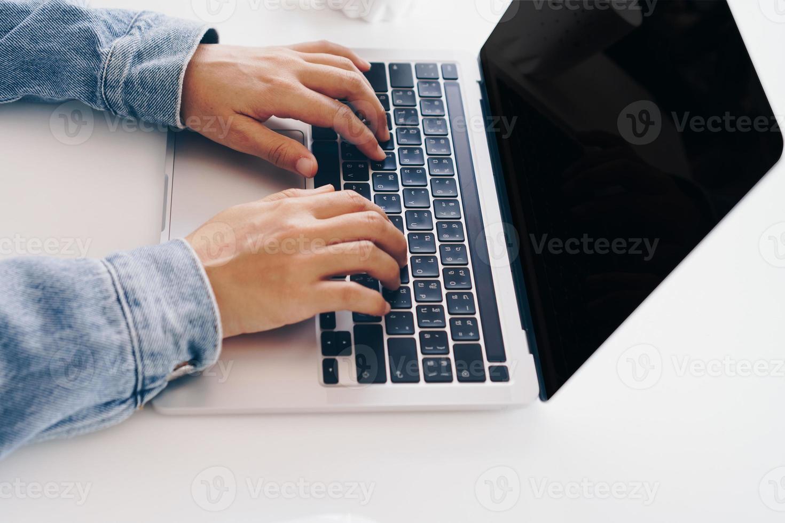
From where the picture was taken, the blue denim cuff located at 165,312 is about 40.7 centimetres away.
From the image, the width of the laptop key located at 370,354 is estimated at 1.6 centimetres.
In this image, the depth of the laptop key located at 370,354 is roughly 44.1 centimetres.
